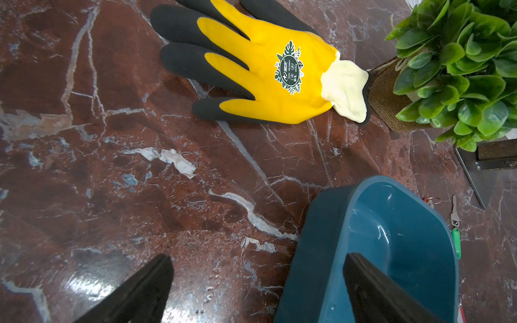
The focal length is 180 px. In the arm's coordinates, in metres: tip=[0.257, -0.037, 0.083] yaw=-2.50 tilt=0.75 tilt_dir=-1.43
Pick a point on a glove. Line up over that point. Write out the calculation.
Glove: at (277, 64)
Going straight down, the gripper lands at: (223, 234)
Error right in the image ~ 0.040 m
Error up in the image ~ 0.151 m
Image right, in the arm's axes = (cos(yaw), sin(yaw)) = (cos(-2.50), sin(-2.50)) = (-0.801, -0.598)
Image up, in the arm's axes = (-sin(yaw), cos(yaw)) = (0.598, -0.801)
Move = error right * image right + error up * image up = 0.040 * (-0.801, -0.598) + 0.151 * (0.598, -0.801) = (0.058, -0.145) m
Goal = tip + move = (0.257, -0.037) + (0.058, -0.145) = (0.315, -0.182) m
Length of the move = sqrt(0.058**2 + (-0.145)**2) = 0.156 m
Already lined up (within 0.02 m)? 0.156 >= 0.02, so no
